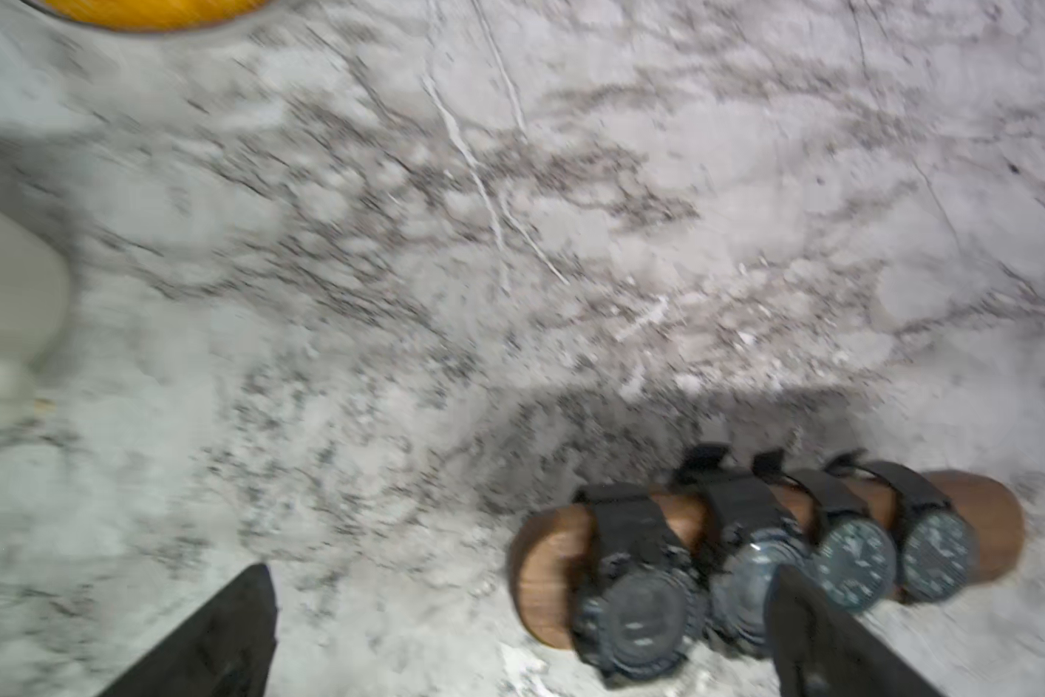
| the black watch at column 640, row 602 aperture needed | 4.4cm |
